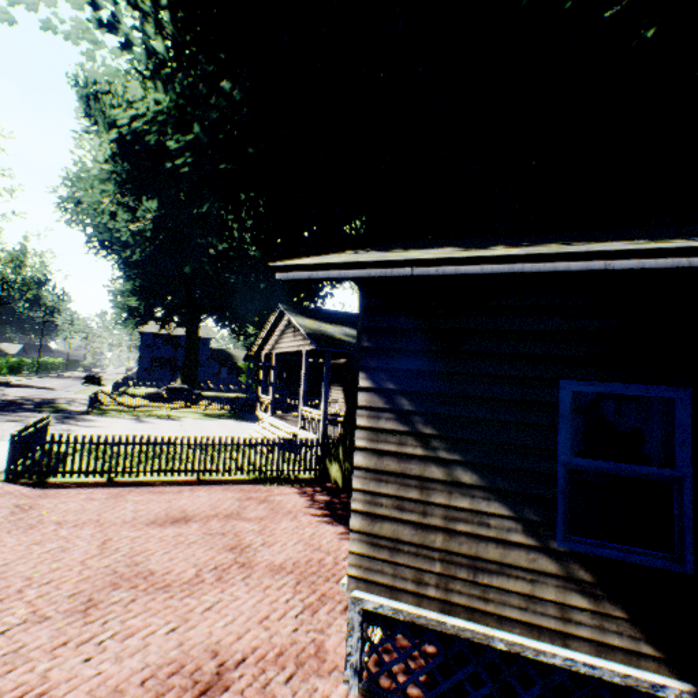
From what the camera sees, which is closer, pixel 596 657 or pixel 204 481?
pixel 596 657

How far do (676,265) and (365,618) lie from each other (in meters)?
4.58

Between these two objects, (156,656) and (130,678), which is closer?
(130,678)

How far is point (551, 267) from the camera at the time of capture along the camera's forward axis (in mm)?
3470

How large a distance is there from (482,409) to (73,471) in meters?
12.0

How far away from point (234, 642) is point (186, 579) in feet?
6.15

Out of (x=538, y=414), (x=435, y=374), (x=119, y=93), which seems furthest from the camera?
(x=119, y=93)

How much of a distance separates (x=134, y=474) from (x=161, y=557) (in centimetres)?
608

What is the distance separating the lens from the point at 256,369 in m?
63.5

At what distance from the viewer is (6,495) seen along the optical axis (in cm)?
1024

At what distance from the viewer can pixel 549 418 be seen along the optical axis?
4513 mm

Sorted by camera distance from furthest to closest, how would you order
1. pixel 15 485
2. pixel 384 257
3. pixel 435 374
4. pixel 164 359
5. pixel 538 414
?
1. pixel 164 359
2. pixel 15 485
3. pixel 435 374
4. pixel 538 414
5. pixel 384 257

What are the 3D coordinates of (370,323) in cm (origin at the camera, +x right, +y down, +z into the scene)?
(25, -32, 523)

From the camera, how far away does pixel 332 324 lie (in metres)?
19.1

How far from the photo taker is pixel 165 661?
510cm

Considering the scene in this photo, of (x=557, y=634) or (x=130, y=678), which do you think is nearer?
(x=557, y=634)

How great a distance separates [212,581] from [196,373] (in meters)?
45.5

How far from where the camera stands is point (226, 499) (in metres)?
11.5

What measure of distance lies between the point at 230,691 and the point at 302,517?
234 inches

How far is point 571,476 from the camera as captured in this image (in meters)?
13.3

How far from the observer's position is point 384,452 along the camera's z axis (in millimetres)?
5047

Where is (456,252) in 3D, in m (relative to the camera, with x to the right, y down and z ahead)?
(1.04, -0.95, 4.29)

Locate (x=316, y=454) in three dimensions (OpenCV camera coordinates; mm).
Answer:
(-1153, 3561, 15007)
